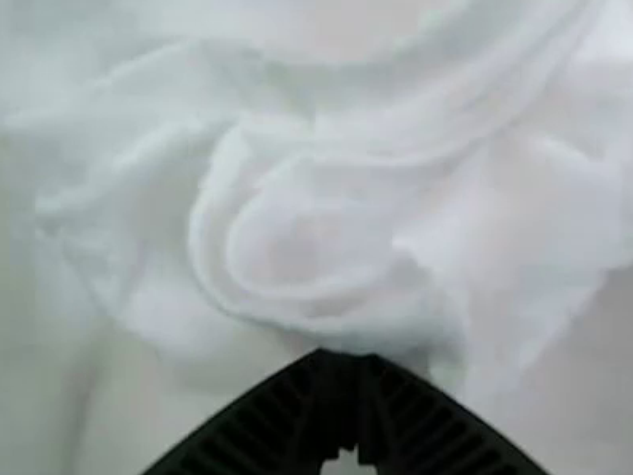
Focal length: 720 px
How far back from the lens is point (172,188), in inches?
Estimated at 6 inches.

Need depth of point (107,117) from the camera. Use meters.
Around 0.14 meters.

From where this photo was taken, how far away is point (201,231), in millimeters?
That's 145 millimeters.

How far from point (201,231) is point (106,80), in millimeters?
Around 33 millimeters, point to point.

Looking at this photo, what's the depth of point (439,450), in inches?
Somewhere near 4 inches.

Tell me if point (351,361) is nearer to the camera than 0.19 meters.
Yep.

